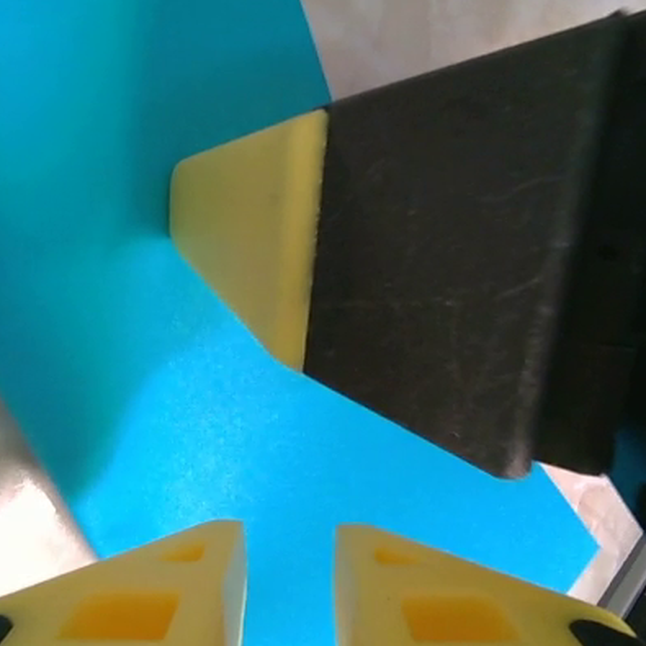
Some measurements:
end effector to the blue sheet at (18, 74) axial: 2.9 cm.
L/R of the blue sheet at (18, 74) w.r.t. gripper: Left.
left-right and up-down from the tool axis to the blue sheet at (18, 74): Left: 3.9 cm and up: 6.3 cm.
